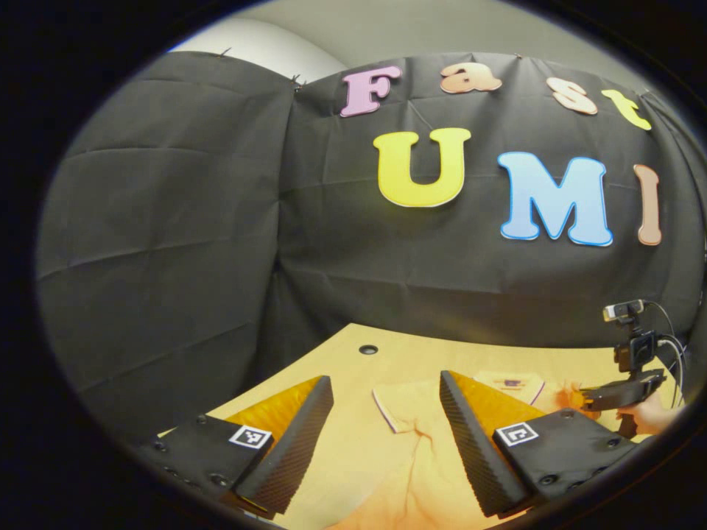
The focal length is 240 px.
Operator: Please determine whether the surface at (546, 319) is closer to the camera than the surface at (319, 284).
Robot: Yes
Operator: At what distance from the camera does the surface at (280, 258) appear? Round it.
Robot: 108 centimeters
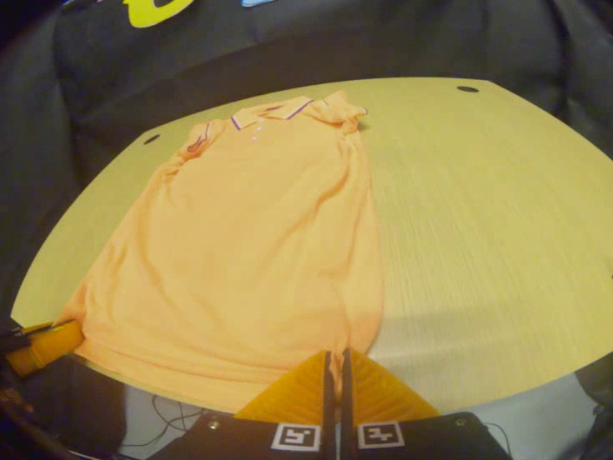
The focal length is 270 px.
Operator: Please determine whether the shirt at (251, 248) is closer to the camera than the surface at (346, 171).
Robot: Yes
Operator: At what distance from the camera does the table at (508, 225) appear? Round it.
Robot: 19 centimeters
